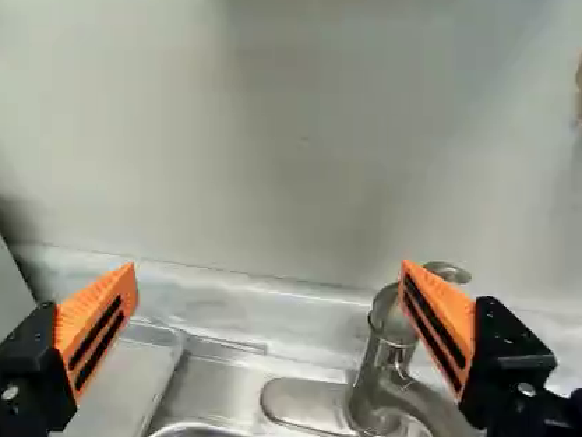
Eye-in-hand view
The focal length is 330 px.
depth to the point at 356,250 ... 42 centimetres
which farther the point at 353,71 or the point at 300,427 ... The point at 300,427
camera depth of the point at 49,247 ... 49 centimetres
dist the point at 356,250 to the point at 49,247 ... 46 centimetres
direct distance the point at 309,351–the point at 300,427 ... 10 centimetres
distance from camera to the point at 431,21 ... 28 centimetres
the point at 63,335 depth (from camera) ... 12 centimetres
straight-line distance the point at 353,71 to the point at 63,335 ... 30 centimetres
